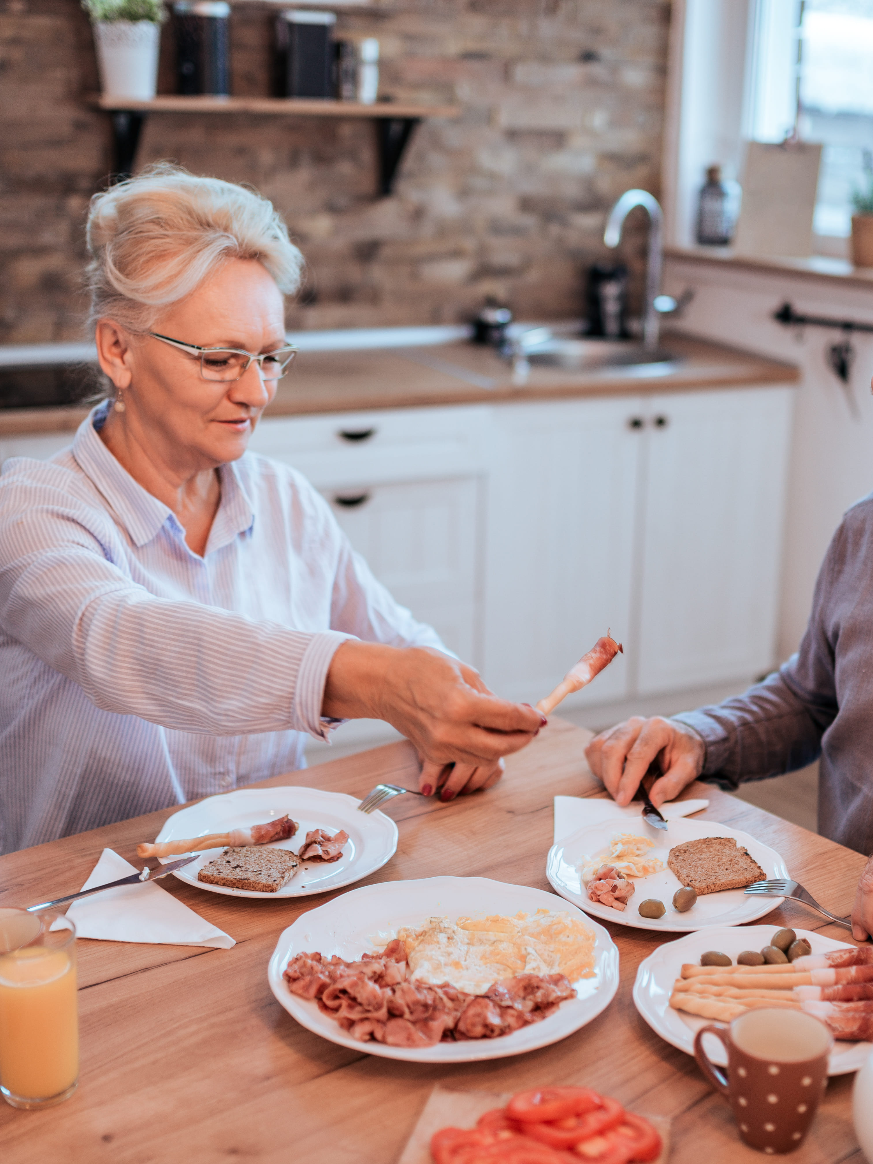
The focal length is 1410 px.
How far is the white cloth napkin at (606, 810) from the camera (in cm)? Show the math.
Edge pixels: (554, 831), (708, 801)
True size: about 17.9 cm
Size in pixels = sqrt((708 - 554)^2 + (831 - 801)^2) = 157 px
Depth = focal length * true size / size in pixels = 1410 * 17.9 / 157 = 160.8 cm
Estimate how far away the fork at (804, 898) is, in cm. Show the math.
Edge pixels: (742, 888), (852, 927)
True size: about 11.7 cm
Size in pixels = sqrt((852 - 742)^2 + (927 - 888)^2) = 117 px
Depth = focal length * true size / size in pixels = 1410 * 11.7 / 117 = 141.0 cm
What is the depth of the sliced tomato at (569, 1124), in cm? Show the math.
Edge pixels: (525, 1135), (623, 1107)
True size: about 7.5 cm
Size in pixels = sqrt((623 - 525)^2 + (1135 - 1107)^2) = 102 px
Depth = focal length * true size / size in pixels = 1410 * 7.5 / 102 = 103.7 cm
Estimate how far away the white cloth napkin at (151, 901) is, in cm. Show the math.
Edge pixels: (101, 853), (230, 948)
True size: about 15.2 cm
Size in pixels = sqrt((230 - 101)^2 + (948 - 853)^2) = 160 px
Depth = focal length * true size / size in pixels = 1410 * 15.2 / 160 = 133.9 cm
